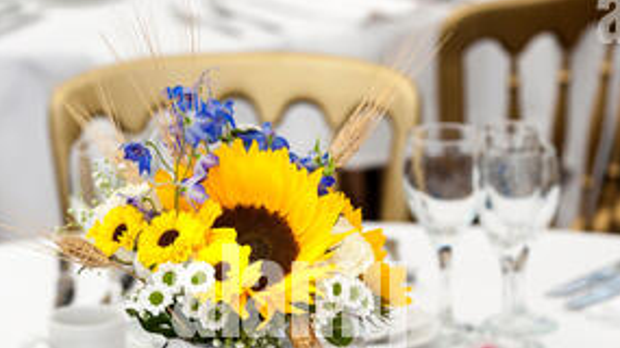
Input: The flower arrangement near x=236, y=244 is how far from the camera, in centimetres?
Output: roughly 140.7 cm
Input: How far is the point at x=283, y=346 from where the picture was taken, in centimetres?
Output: roughly 145.2 cm
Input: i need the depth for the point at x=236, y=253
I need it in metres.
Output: roughly 1.401 m
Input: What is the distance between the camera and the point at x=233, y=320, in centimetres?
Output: roughly 142.7 cm
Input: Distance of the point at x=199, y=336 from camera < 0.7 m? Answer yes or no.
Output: no
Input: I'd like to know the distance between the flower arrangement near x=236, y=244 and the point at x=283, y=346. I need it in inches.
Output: roughly 3.2 in
